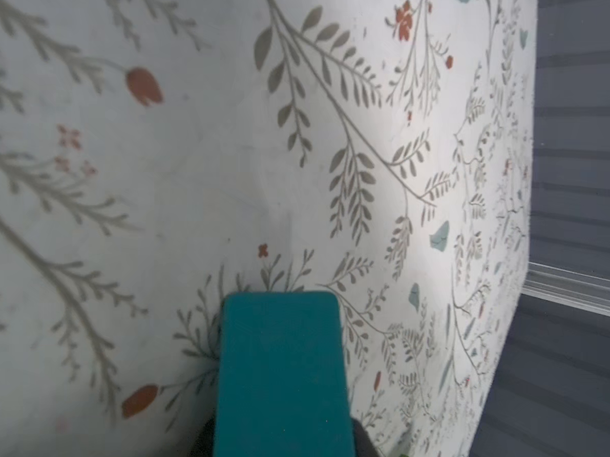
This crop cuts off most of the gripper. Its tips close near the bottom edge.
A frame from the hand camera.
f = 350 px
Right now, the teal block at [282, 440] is 27 mm from the gripper tips.
